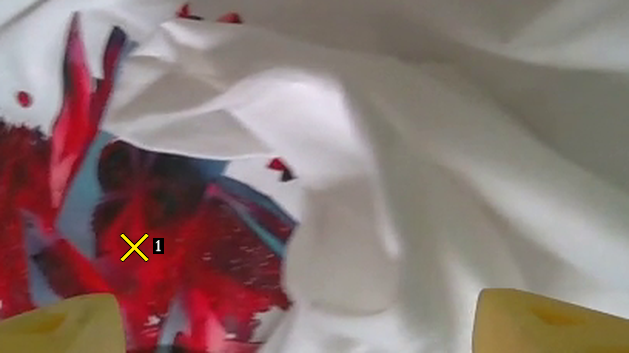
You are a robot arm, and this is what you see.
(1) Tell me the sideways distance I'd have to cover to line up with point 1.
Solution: 2.5 inches left to line up with point 1.
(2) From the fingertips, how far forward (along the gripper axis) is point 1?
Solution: Point 1: 5.0 inches.
